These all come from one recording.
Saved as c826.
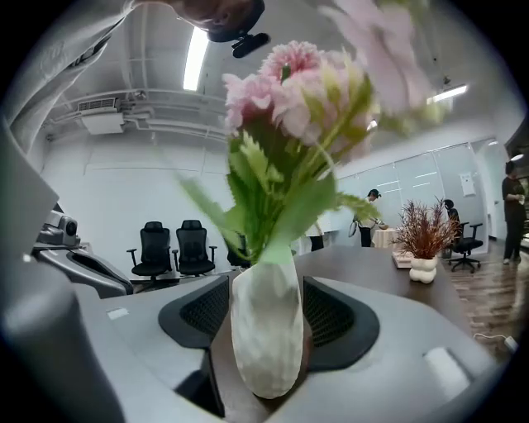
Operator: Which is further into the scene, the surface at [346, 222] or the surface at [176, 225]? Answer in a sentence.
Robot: The surface at [346, 222] is farther.
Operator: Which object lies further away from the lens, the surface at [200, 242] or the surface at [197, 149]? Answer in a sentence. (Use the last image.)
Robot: That would be the surface at [197, 149].
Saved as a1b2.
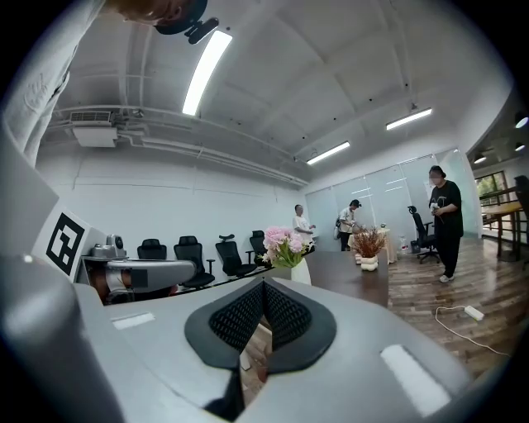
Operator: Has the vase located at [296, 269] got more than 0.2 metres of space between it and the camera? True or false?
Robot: True.
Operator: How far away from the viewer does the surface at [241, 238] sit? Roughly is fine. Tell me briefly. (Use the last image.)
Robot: Close to 2.9 metres.
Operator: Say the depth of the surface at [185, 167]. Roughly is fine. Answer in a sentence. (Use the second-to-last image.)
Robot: I'd estimate 2.2 metres.
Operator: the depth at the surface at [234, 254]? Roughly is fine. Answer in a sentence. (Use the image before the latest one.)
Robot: It's about 2.0 metres away.
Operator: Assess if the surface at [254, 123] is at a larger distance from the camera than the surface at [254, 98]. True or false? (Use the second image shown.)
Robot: True.
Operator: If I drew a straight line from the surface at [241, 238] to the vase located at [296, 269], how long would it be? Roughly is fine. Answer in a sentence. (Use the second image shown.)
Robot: I get 2.6 metres.
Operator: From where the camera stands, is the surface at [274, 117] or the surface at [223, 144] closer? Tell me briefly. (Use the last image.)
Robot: The surface at [274, 117], by the look of it.
